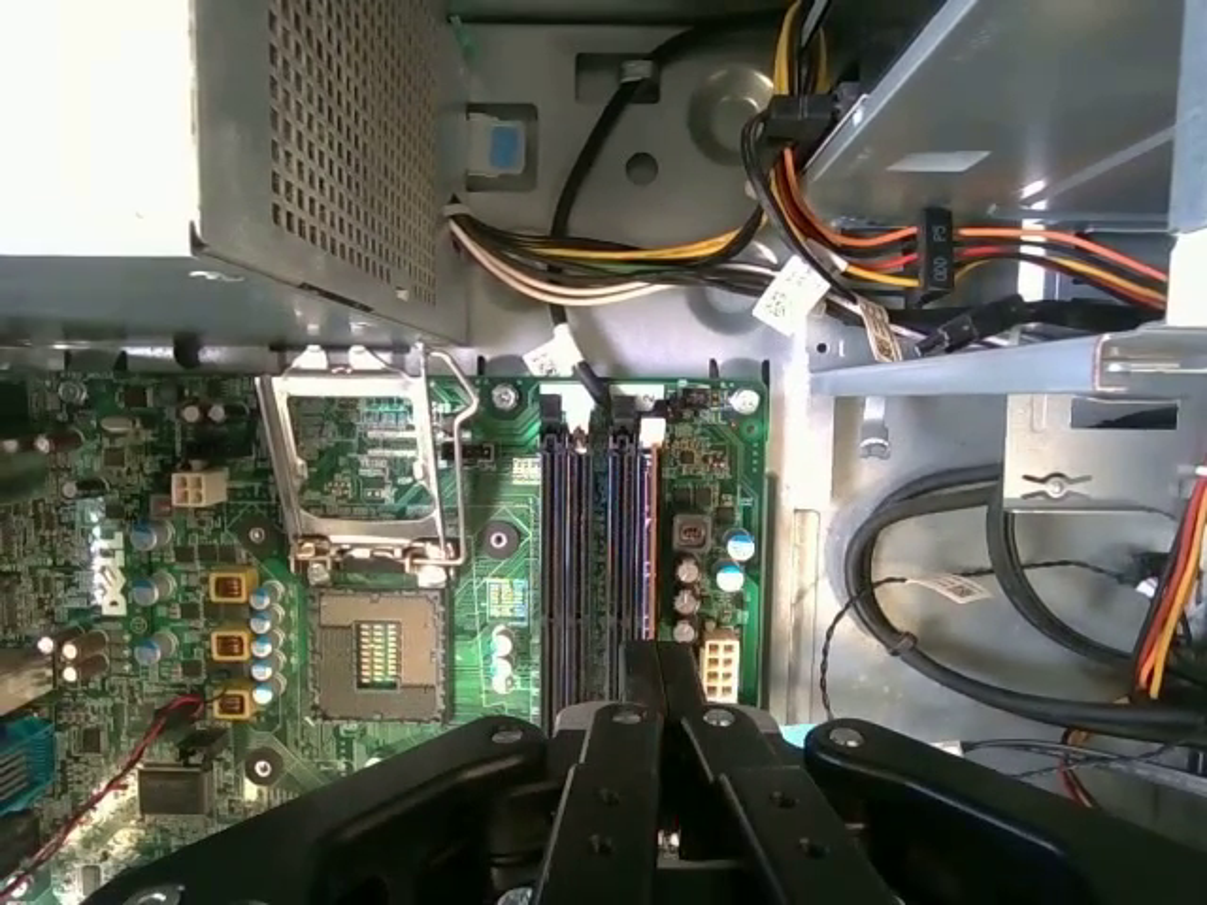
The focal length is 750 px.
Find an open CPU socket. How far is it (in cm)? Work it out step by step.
Location: (380, 651)
Edge pixels: (312, 656), (442, 656)
Size in the image = 442 − 312 = 130 px
Actual size ≈ 4.1 cm
Distance from the camera = focal length × actual size ÷ size in the image = 750 × 4.1 ÷ 130 = 23.7 cm
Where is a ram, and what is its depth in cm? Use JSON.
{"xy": [651, 547], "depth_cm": 21.7}
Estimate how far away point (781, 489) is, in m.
0.235
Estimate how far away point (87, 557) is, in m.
0.230
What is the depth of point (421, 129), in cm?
17.7
